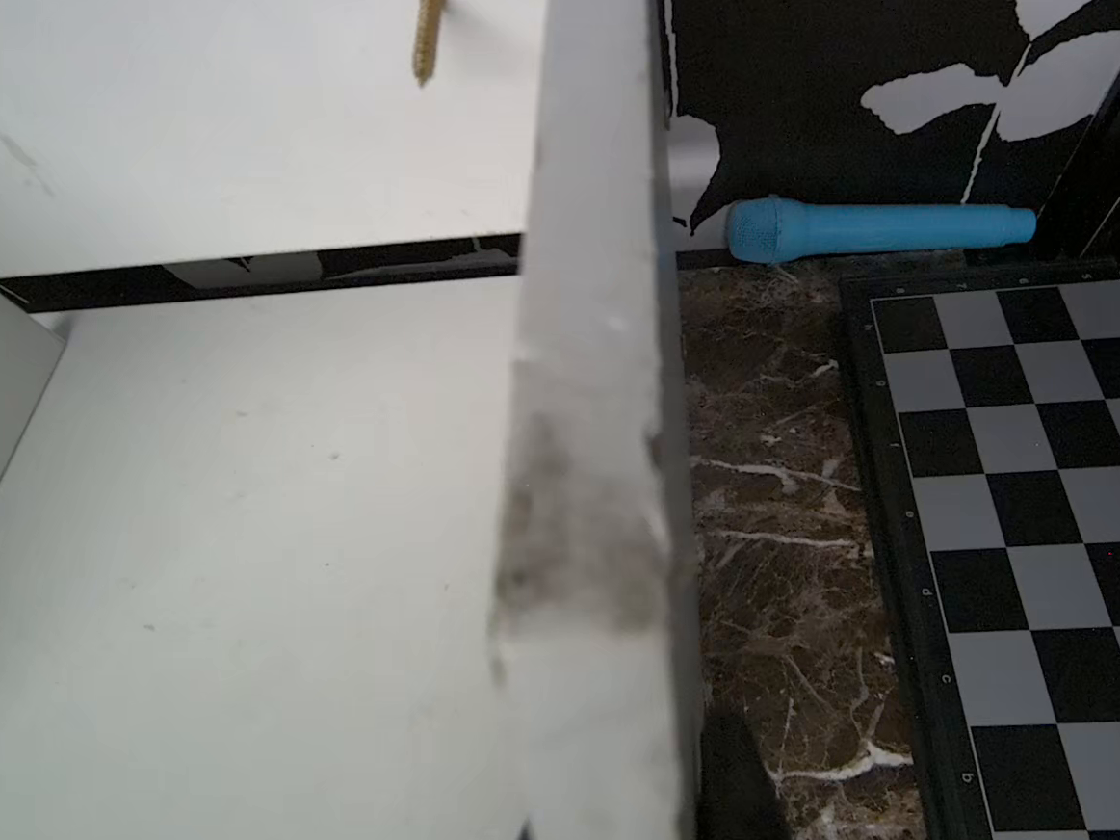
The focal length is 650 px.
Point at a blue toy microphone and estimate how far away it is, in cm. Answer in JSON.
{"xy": [777, 227], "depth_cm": 47.2}
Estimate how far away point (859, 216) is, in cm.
48.0
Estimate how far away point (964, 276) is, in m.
0.43
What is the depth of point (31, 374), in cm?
18.5
